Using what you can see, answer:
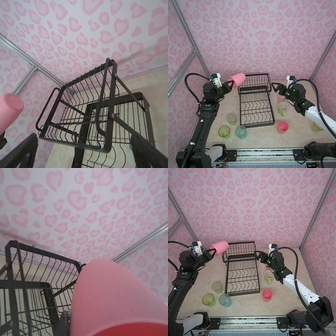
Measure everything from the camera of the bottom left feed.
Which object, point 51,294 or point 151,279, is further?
point 151,279

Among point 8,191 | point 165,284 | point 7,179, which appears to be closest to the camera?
point 7,179

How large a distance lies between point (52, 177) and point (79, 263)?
11.59 inches

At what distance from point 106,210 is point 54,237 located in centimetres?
28.0

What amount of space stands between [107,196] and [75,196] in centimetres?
15.2

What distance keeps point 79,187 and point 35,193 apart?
0.168 metres

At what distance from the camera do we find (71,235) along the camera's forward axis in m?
0.611

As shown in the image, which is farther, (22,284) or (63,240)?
(63,240)

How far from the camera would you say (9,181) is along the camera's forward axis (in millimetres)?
337

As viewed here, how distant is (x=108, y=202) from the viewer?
557mm

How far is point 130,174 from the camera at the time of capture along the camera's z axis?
1.652ft

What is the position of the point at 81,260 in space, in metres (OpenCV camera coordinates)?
(-0.021, 0.053, 0.817)

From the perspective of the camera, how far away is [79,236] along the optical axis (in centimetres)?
64.2

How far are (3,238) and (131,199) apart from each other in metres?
0.613

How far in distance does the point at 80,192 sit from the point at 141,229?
520 millimetres

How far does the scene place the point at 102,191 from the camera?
50.2cm

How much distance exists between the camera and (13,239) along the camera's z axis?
1.596ft

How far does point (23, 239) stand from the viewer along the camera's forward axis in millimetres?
509

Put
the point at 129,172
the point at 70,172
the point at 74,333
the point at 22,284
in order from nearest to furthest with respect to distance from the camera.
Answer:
the point at 74,333 < the point at 22,284 < the point at 70,172 < the point at 129,172

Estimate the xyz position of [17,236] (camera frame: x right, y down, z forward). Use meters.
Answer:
(-0.294, -0.065, 0.485)

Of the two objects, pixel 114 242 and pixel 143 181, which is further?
pixel 114 242

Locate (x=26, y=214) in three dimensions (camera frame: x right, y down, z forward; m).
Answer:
(-0.225, -0.138, 0.433)

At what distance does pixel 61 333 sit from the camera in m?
0.069
